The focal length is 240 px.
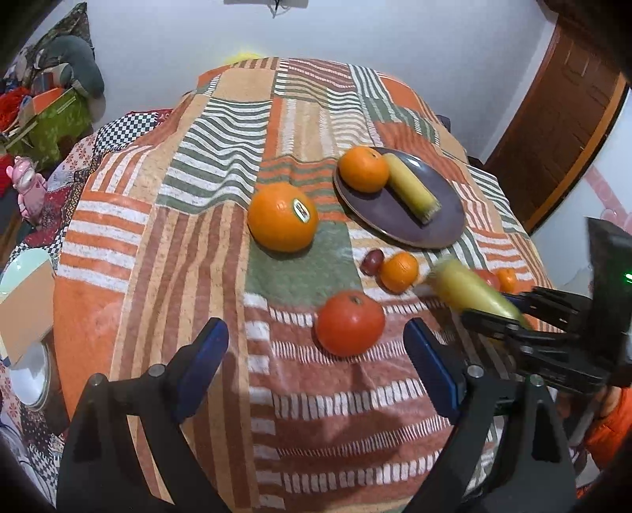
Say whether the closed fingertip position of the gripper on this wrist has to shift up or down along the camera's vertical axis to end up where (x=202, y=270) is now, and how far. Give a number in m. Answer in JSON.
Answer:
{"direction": "up", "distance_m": 0.022}

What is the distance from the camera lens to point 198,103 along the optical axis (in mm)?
328

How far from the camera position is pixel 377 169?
27.0 cm

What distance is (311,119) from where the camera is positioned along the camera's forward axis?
38.6cm

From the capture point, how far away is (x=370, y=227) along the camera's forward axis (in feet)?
0.862

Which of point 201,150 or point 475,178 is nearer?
point 201,150

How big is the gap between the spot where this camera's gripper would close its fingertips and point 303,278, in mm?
87

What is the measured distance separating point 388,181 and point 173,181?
0.267m

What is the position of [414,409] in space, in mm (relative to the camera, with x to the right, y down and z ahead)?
(75, 120, 149)

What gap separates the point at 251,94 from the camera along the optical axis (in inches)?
15.25

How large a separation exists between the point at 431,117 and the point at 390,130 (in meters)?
0.278

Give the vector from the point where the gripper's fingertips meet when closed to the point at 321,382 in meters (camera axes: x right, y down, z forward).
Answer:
(0.004, 0.056, 0.026)

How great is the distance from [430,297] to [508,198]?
215.2 cm

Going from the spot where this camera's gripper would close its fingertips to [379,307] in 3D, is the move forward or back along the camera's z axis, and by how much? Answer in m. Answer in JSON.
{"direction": "forward", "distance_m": 0.041}

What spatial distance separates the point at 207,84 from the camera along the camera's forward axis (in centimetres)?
36.8

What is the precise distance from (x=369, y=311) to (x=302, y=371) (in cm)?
6.4

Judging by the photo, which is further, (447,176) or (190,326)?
(447,176)

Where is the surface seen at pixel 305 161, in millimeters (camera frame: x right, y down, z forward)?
(-15, -131, 323)

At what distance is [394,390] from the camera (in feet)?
0.527

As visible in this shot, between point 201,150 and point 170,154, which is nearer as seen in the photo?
point 170,154

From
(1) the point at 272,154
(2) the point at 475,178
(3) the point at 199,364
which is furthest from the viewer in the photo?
(2) the point at 475,178

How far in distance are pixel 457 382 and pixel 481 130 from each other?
233.3 cm

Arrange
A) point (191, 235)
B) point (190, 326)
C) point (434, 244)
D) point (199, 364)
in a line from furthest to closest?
point (434, 244) → point (191, 235) → point (190, 326) → point (199, 364)

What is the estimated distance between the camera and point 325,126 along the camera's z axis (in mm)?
394

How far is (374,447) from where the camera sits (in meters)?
0.127

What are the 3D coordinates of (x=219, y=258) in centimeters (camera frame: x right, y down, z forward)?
(-8.2, 0.3, 19.2)

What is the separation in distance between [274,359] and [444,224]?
264 mm
